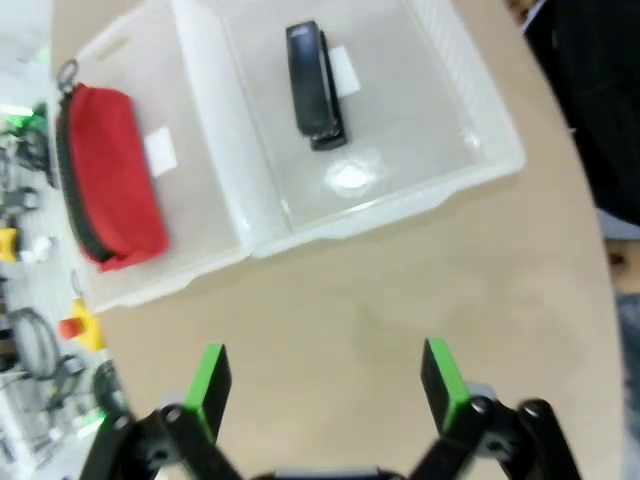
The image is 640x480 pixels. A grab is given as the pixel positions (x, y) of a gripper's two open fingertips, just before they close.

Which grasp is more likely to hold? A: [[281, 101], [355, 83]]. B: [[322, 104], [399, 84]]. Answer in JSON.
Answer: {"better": "A", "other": "finger_hits_object"}

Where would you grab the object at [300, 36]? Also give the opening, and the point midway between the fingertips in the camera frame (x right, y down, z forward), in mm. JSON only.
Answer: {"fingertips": [[288, 90], [343, 75]], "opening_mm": 52, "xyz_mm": [-4, -146, 303]}

